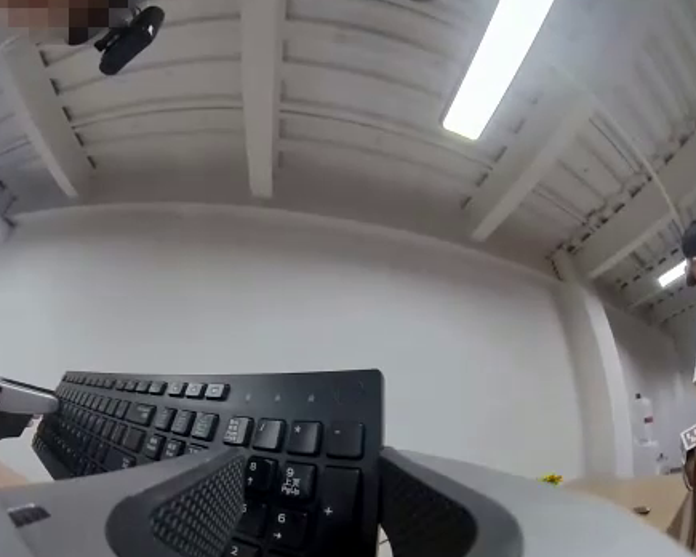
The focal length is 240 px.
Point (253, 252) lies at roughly 4.8 ft from the camera.
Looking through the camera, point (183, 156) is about 5.0 ft away.
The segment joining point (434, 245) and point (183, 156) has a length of 6.7 ft.
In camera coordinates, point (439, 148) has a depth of 5.4 ft.
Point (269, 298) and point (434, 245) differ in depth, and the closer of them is point (269, 298).
